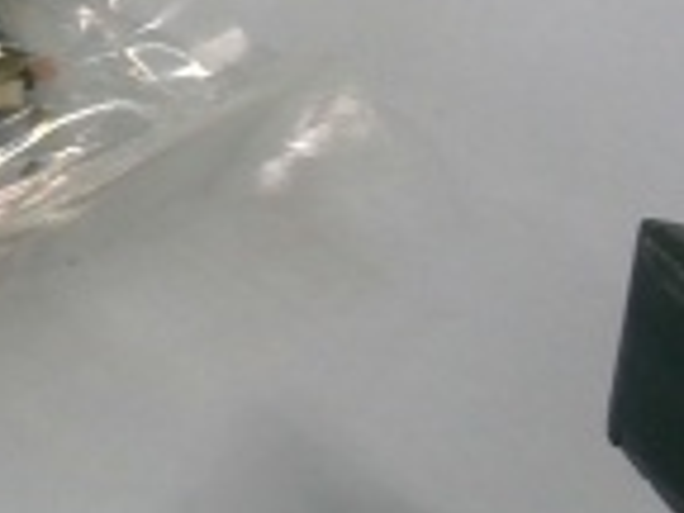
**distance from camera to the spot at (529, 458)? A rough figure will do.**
Close to 16 centimetres.

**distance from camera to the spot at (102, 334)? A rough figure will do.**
Close to 16 centimetres.

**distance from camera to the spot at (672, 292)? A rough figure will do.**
Close to 9 centimetres.

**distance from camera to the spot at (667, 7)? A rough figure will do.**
Close to 20 centimetres.

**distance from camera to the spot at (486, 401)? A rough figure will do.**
Close to 16 centimetres.

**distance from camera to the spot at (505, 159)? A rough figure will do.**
Close to 19 centimetres.

